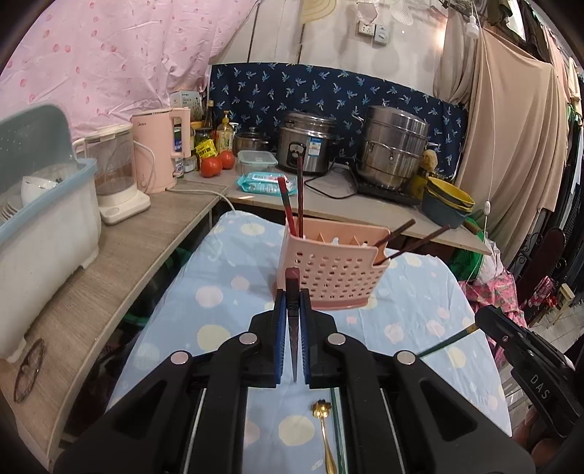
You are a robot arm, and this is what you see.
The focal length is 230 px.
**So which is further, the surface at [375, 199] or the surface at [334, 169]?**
the surface at [334, 169]

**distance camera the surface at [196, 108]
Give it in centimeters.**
95.3 cm

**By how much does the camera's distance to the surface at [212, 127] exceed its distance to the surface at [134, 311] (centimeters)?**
65.4 cm

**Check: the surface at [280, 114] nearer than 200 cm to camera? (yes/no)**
yes

